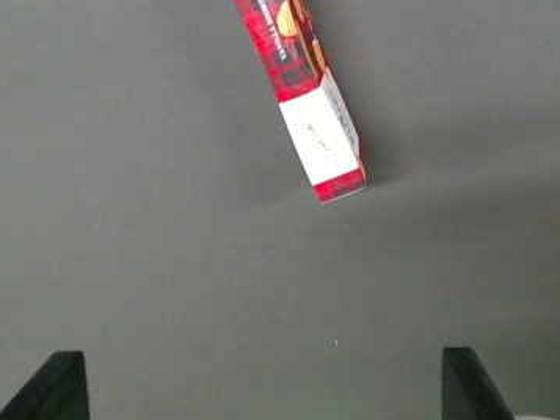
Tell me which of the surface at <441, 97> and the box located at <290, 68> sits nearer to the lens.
Closer: the box located at <290, 68>
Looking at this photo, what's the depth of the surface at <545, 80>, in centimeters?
Depth: 54.6 cm.
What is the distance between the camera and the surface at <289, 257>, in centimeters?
Roughly 63.6 cm from the viewpoint.
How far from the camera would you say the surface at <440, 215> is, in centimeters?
Close to 60.5 cm.
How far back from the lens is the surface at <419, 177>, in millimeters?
About 592 mm.
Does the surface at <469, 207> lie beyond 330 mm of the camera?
yes
